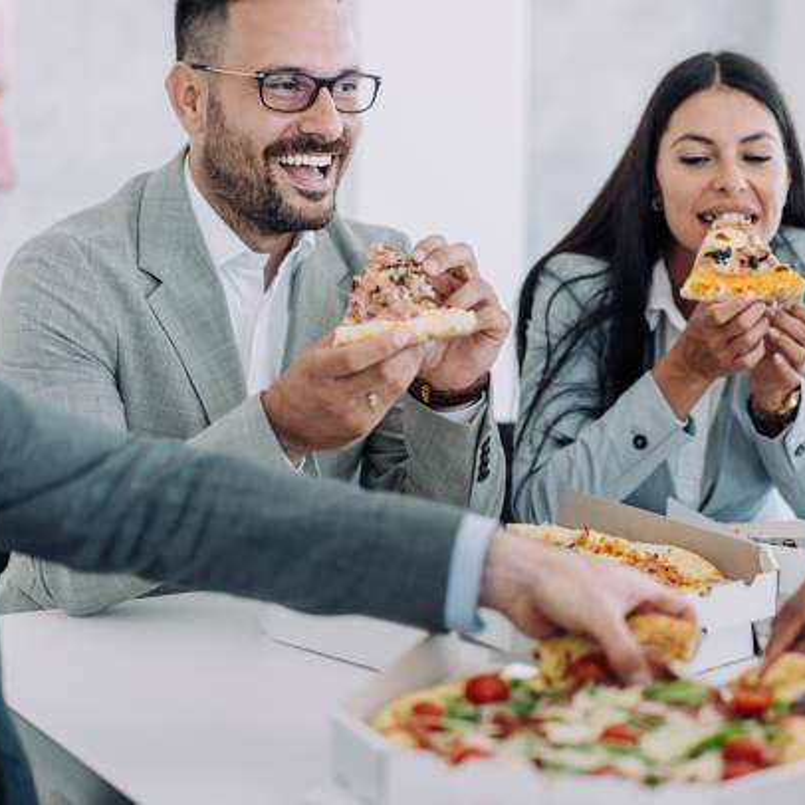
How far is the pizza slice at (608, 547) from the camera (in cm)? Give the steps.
Edges: (511, 525), (707, 593)
Physical size ≈ 30.0 cm
Size in pixels = √((707 − 511)² + (593 − 525)²) = 207 px
Focal length ≈ 1340 px
Depth = focal length × physical size / size in pixels = 1340 × 30.0 / 207 = 194.2 cm
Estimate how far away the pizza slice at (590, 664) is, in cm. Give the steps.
Edges: (533, 657), (698, 641)
Physical size ≈ 17.3 cm
Size in pixels = √((698 − 533)² + (657 − 641)²) = 166 px
Depth = focal length × physical size / size in pixels = 1340 × 17.3 / 166 = 139.7 cm
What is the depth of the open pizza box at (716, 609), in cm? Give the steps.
Edges: (573, 492), (733, 663)
Physical size ≈ 32.6 cm
Size in pixels = √((733 − 573)² + (663 − 492)²) = 234 px
Depth = focal length × physical size / size in pixels = 1340 × 32.6 / 234 = 186.7 cm
